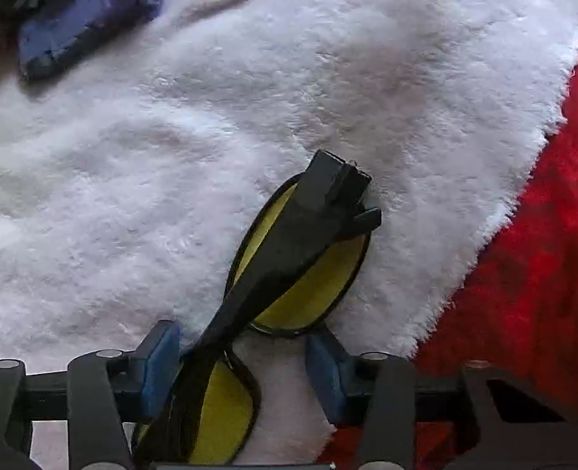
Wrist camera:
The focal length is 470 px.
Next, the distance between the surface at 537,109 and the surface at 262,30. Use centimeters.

10.1 cm

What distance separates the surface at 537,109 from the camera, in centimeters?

14.6 cm

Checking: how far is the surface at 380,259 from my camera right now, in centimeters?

15.2 cm

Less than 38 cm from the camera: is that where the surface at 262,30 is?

yep

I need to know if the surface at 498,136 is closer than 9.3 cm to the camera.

nope

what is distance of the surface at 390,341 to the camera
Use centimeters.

15.0 cm

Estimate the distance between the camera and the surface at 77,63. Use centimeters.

16.0 cm

